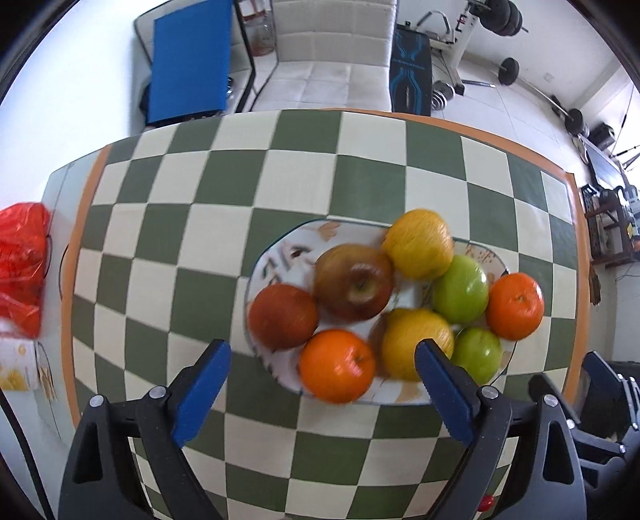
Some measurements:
Compare the depth of the surface at 391,83 and the surface at 151,106; which is closer to the camera?
the surface at 151,106

Range to the surface at 319,119, in cm? Write numbers in words.
twenty-six centimetres

Point to a bright orange.
515,306

Determine whether the surface at 241,282 is positioned farther from the camera than the red apple at 354,282. (yes/no)
yes

